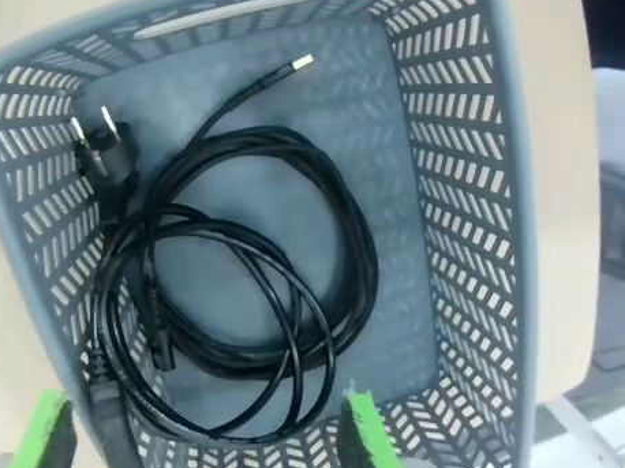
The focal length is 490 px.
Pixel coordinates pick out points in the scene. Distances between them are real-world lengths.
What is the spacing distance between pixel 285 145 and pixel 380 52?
0.283ft

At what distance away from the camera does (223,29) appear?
9.69 inches

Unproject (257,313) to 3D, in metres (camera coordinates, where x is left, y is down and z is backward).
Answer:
(0.037, 0.053, -0.332)

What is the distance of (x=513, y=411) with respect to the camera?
259mm

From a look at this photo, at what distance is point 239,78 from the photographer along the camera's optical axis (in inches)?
11.37

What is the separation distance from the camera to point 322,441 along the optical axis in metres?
0.345

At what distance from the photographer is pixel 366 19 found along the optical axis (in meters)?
0.292

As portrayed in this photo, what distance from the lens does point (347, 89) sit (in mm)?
302

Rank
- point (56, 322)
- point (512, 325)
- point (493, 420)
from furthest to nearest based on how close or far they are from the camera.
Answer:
1. point (493, 420)
2. point (512, 325)
3. point (56, 322)

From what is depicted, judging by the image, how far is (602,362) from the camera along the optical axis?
1.534 metres

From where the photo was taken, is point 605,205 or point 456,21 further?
point 605,205

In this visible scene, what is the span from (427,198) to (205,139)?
0.143 m

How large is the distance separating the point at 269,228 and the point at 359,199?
0.061 m

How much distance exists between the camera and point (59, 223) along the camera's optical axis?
0.220 meters

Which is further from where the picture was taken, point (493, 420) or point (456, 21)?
point (493, 420)

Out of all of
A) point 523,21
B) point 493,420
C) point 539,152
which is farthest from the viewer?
point 539,152

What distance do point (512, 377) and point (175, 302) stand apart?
21.6 cm

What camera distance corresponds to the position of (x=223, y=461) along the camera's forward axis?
340 mm

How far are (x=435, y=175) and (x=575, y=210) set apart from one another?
0.154 m

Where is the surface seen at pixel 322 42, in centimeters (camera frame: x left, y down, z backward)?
(-0.7, -11.8, -29.2)

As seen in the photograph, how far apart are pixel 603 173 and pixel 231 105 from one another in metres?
1.354

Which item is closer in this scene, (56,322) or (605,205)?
(56,322)

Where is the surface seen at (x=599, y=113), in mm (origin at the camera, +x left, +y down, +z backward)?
(-841, -363, -1265)
